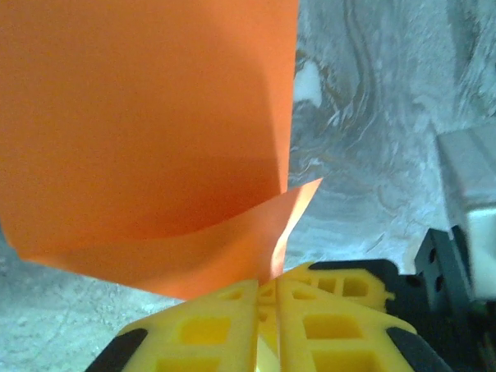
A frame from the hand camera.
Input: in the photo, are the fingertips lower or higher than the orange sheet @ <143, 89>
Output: lower
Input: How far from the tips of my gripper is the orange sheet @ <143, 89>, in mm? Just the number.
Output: 68
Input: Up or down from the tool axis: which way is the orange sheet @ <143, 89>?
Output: up
